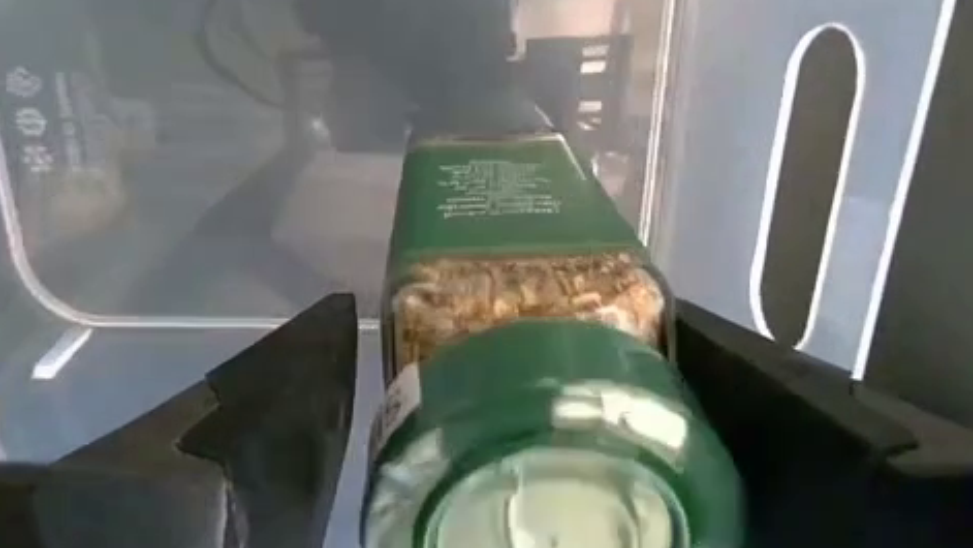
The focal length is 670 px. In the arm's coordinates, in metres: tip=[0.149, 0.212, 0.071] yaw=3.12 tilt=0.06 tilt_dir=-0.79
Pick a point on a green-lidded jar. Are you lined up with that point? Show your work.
Green-lidded jar: at (529, 433)
Going straight down, the gripper lands at: (511, 323)
Offset right in the picture ≈ 0.000 m
Offset up in the picture ≈ 0.008 m (measured in the arm's xy plane; from this camera angle, the point appears below the landing spot)
Picture right, in the arm's axes = (cos(yaw), sin(yaw)) = (cos(3.12), sin(3.12)) = (-1.000, 0.022)
Picture up, in the arm's axes = (-sin(yaw), cos(yaw)) = (-0.022, -1.000)
Move = offset right × picture right + offset up × picture up = 0.000 × (-1.000, 0.022) + 0.008 × (-0.022, -1.000) = (0.000, -0.008) m
Target = tip + move = (0.149, 0.212) + (0.000, -0.008) = (0.149, 0.204) m
Length of the move = √(0.000² + (-0.008)²) = 0.008 m
Lined up (within 0.02 m)? 0.008 < 0.02, so yes
